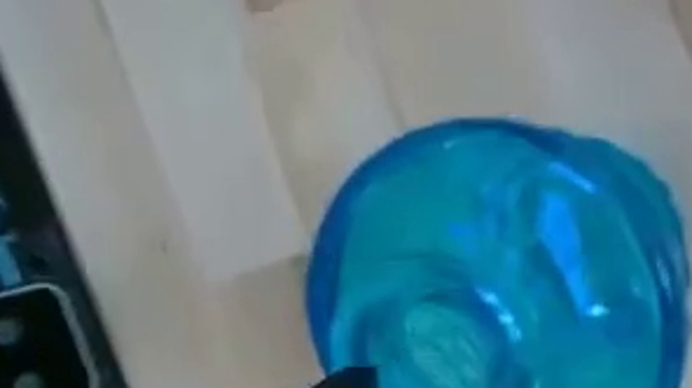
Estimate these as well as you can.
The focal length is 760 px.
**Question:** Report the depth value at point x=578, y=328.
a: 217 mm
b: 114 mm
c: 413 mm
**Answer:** b

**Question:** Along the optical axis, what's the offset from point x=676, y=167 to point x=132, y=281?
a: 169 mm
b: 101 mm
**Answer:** b

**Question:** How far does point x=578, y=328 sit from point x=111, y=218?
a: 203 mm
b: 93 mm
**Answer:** a

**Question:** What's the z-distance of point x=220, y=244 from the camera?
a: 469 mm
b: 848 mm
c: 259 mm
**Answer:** c

